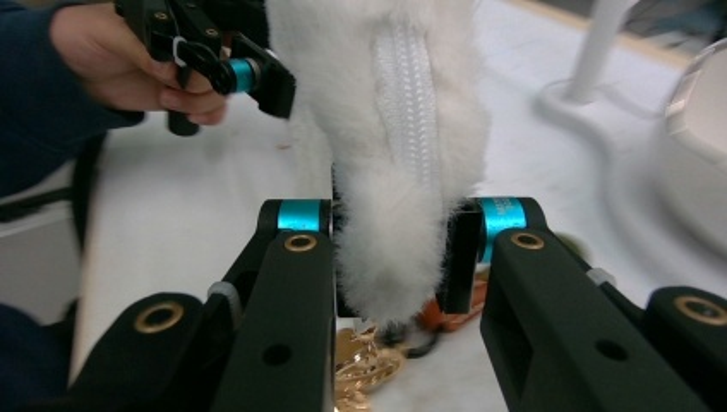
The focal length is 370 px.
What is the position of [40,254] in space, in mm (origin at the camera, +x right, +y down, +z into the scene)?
(-1202, 184, 1377)

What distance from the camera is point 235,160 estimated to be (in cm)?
30.5

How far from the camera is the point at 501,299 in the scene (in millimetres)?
77

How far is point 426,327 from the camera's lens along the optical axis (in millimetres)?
181

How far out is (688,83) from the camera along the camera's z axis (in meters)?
0.182

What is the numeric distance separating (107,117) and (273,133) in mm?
123

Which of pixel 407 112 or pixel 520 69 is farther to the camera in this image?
pixel 520 69

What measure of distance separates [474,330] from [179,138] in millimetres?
297

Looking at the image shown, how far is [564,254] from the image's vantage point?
0.071m

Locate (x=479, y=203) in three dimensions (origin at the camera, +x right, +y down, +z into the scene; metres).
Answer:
(0.029, -0.001, 0.094)

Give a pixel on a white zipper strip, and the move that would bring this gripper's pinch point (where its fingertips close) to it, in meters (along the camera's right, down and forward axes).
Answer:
[408, 95], offset (0.002, -0.032, -0.025)

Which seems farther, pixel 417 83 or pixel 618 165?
pixel 618 165

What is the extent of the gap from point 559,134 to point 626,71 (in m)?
0.131

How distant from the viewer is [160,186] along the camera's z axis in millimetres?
290

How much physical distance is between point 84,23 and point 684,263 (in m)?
0.362

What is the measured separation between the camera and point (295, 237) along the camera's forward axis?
77 millimetres

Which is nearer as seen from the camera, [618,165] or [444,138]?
[444,138]

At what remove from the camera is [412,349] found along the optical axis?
176 mm
